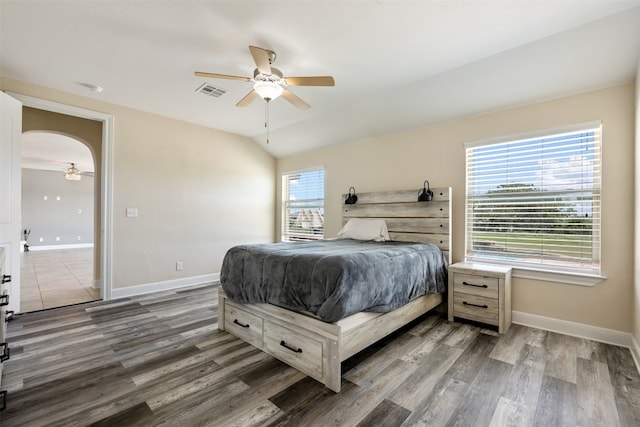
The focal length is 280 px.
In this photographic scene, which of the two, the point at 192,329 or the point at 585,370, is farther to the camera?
the point at 192,329

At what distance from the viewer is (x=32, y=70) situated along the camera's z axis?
2.91 m

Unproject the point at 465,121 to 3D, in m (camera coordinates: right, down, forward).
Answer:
(1.74, -1.10, 3.40)

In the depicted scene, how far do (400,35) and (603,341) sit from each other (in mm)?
3202

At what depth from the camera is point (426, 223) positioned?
3.53 metres

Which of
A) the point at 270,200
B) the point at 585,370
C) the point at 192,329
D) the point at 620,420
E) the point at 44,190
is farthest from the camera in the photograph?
the point at 44,190

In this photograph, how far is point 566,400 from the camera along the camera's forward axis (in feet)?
5.80

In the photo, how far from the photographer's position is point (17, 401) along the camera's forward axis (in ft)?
5.64

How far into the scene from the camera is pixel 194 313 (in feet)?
10.8

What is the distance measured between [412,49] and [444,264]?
2229 millimetres

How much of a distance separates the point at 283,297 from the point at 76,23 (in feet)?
8.71

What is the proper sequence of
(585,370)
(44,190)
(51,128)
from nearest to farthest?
(585,370)
(51,128)
(44,190)

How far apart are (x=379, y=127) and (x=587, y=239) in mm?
2608

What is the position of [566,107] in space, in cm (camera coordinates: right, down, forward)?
(239, -103, 276)

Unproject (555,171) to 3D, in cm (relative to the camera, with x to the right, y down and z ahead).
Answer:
(234, -42, 283)

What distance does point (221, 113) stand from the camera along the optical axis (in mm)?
4121

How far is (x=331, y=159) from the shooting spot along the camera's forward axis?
193 inches

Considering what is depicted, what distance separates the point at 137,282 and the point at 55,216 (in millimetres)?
8515

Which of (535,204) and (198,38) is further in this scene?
(535,204)

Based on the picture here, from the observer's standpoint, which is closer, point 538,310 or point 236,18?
point 236,18

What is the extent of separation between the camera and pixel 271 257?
7.63 ft

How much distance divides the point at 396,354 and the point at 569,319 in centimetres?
181

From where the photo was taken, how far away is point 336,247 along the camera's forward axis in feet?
9.61
